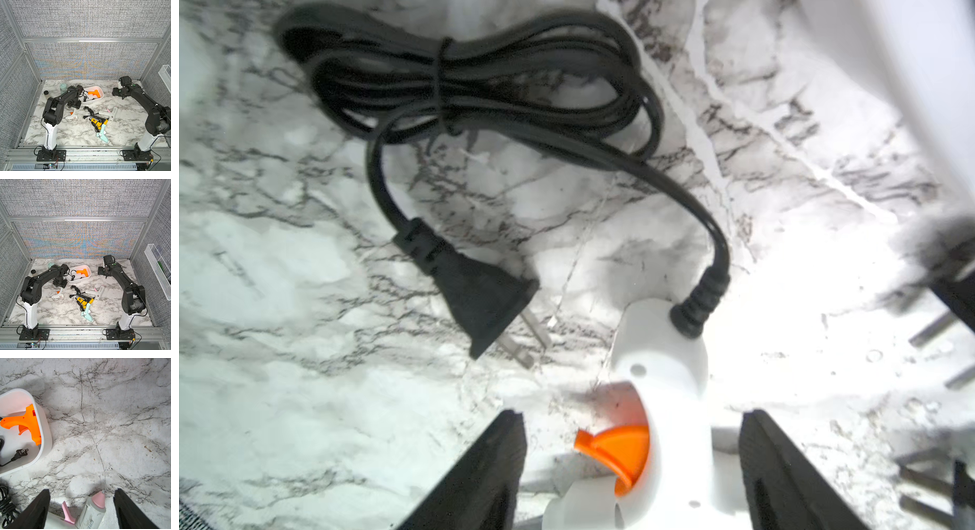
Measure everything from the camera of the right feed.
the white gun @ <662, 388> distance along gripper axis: 1 centimeter.
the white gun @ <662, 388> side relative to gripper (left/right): Right.
